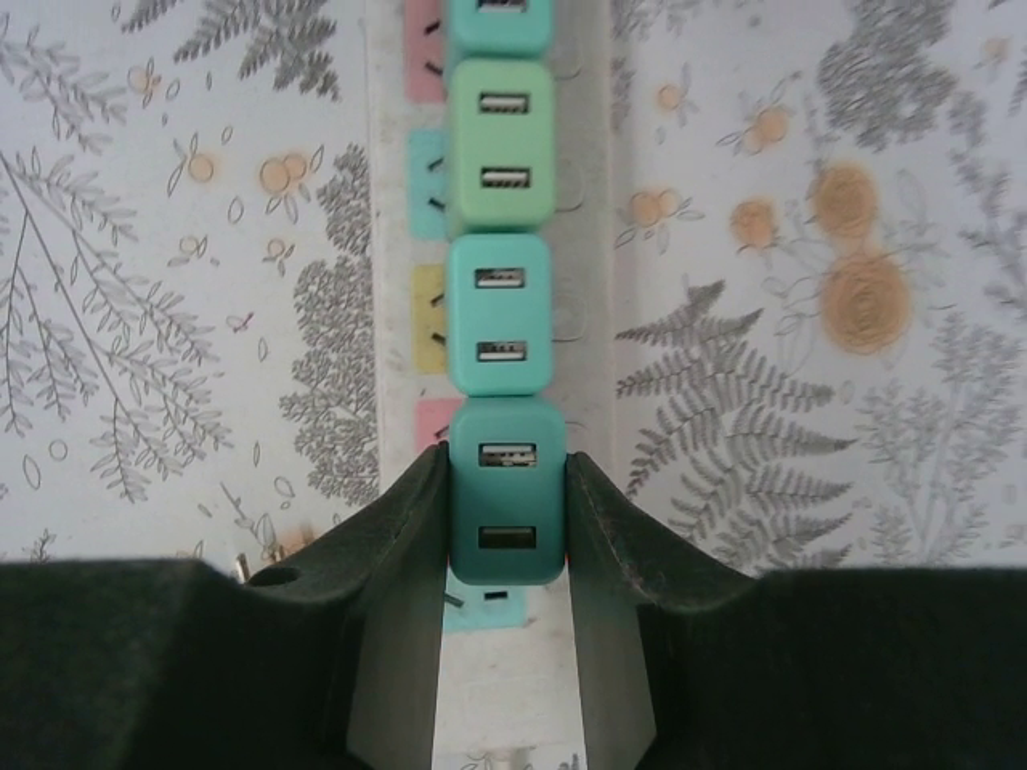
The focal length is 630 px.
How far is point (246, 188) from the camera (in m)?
0.216
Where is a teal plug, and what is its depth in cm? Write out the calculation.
Position in the image: (507, 441)
Edges: (507, 398), (507, 584)
Size in pixels = 584 - 398 = 186 px
True size ≈ 4.2 cm
Depth = focal length * true size / size in pixels = 630 * 4.2 / 186 = 14.2 cm
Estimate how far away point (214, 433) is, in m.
0.219
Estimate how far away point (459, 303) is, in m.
0.150
